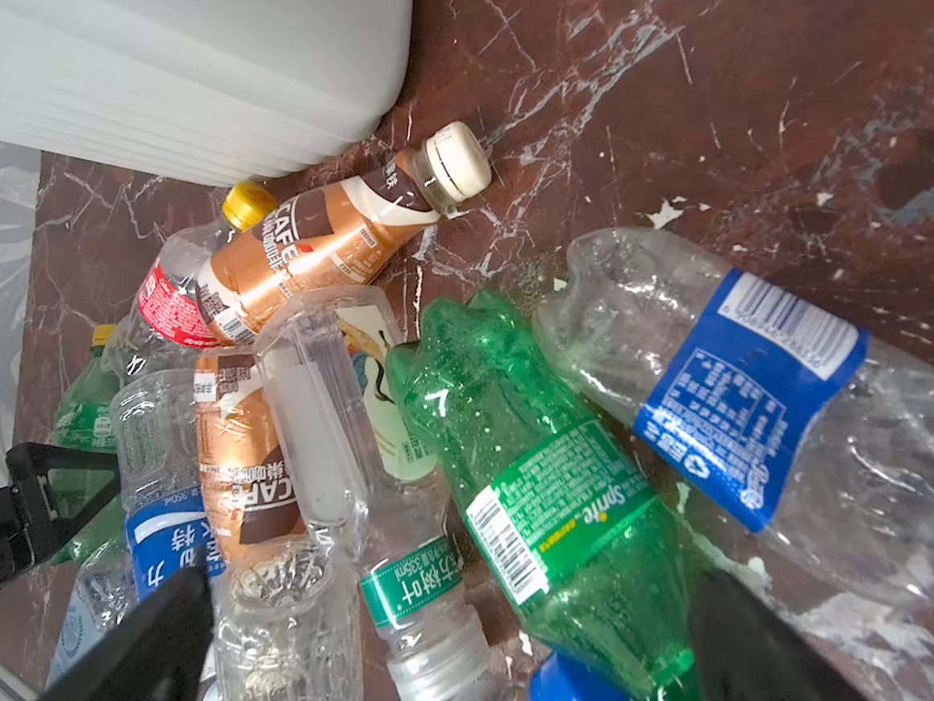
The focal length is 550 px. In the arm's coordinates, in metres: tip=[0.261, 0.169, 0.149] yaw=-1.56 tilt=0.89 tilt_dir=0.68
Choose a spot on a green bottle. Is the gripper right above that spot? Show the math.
Green bottle: at (569, 522)
Where the gripper would land: (626, 503)
Error right in the picture ≈ -0.014 m
Error up in the picture ≈ -0.004 m
Picture right, in the arm's axes = (cos(yaw), sin(yaw)) = (cos(-1.56), sin(-1.56)) = (0.011, -1.000)
Picture up, in the arm's axes = (-sin(yaw), cos(yaw)) = (1.000, 0.011)
Move = error right · picture right + error up · picture up = -0.014 · (0.011, -1.000) + (-0.004) · (1.000, 0.011) = (-0.004, 0.014) m
Goal = tip + move = (0.261, 0.169) + (-0.004, 0.014) = (0.257, 0.183) m
Distance to move = √((-0.004)² + 0.014²) = 0.015 m
Lined up (within 0.02 m)? 0.015 < 0.02, so yes
